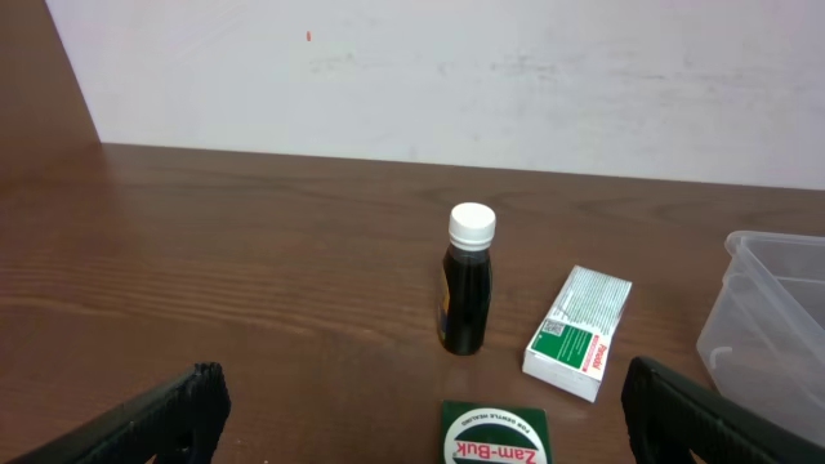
<question>How far are the tips of the gripper jaws from the container seen at (761, 347)?
A. 12.1 centimeters
B. 26.5 centimeters</question>
<answer>B. 26.5 centimeters</answer>
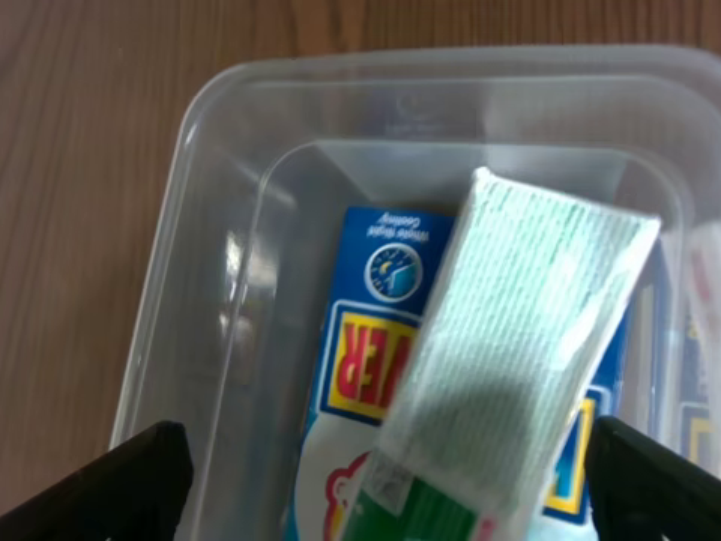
<question>How far are the tips of the gripper jaws from the container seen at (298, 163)?
A. 5.2 centimeters
B. 20.9 centimeters
C. 10.4 centimeters</question>
<answer>C. 10.4 centimeters</answer>
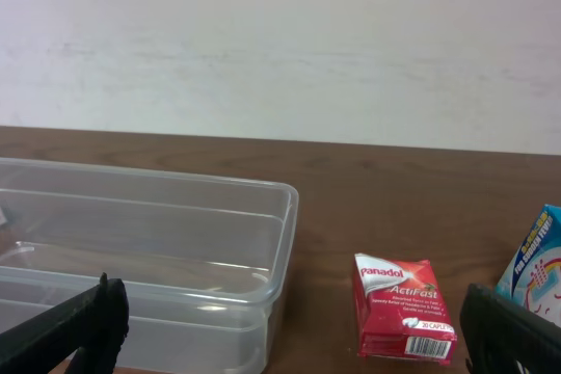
<question>How far are the tips of the gripper jaws from the container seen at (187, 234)?
A. 6.7 centimeters
B. 49.6 centimeters
C. 13.1 centimeters
D. 25.5 centimeters</question>
<answer>D. 25.5 centimeters</answer>
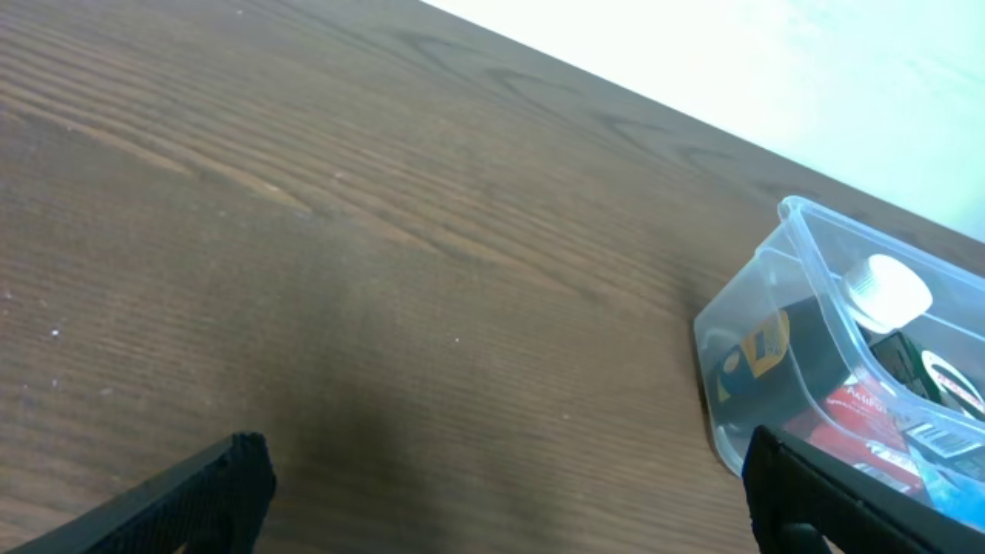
<question>How far are the tips of the gripper jaws from the white cap?
A. 30.1 centimeters
B. 20.4 centimeters</question>
<answer>B. 20.4 centimeters</answer>
